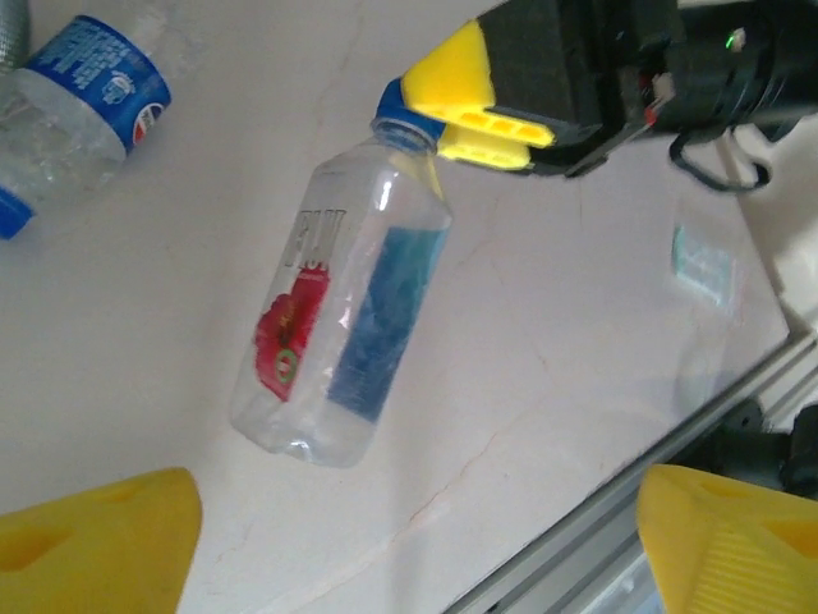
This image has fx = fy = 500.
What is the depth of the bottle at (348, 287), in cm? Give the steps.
True size ≈ 14.4 cm
Edges: (288, 453), (412, 113)
Size in the image = √((412 − 288)² + (453 − 113)²) = 362 px
Distance from the camera = focal length × true size / size in the image = 500 × 14.4 / 362 = 19.9 cm
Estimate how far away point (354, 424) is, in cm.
19.2
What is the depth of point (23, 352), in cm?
24.8
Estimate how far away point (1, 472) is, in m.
0.235
